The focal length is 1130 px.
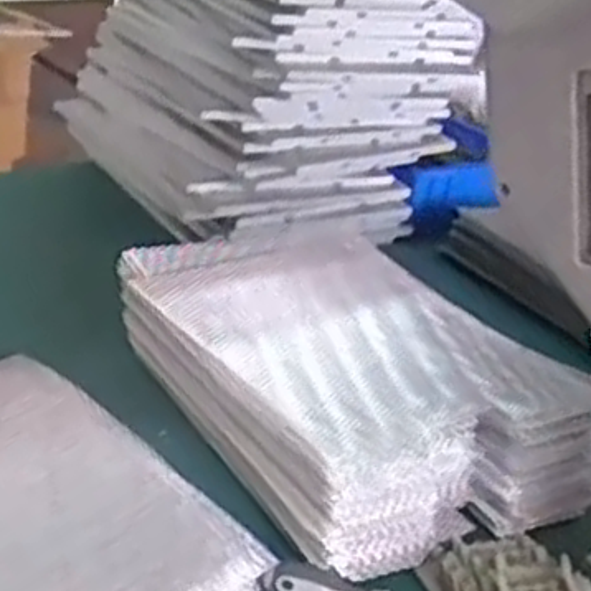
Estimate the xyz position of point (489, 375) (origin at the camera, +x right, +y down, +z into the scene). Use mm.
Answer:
(151, 64, 908)

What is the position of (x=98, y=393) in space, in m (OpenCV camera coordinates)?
(-0.176, 0.087, 0.988)

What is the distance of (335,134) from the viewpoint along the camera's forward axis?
4.039 feet

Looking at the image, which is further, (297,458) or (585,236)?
(297,458)

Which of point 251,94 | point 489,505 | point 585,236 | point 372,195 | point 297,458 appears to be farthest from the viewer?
point 372,195

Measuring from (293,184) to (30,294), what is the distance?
0.297 meters

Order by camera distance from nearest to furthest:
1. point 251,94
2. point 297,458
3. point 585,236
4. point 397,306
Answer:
point 585,236, point 297,458, point 397,306, point 251,94

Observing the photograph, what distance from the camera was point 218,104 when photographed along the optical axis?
1204 mm

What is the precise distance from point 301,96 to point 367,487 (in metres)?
0.522

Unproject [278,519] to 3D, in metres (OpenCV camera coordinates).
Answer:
(-0.013, 0.164, 0.823)

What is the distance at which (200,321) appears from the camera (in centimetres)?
91.6

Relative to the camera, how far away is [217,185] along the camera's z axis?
116.7 centimetres

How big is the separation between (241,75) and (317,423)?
1.568ft

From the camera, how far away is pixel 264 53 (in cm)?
111.1

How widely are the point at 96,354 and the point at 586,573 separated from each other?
0.467 meters

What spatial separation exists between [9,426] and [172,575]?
204 mm

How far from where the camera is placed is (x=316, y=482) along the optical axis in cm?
77.8

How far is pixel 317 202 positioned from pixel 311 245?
0.519ft

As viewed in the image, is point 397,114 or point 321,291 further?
point 397,114

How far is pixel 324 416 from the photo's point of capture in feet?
2.688

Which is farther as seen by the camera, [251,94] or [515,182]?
[251,94]

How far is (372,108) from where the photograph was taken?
1.246m

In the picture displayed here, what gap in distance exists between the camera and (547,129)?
370 mm
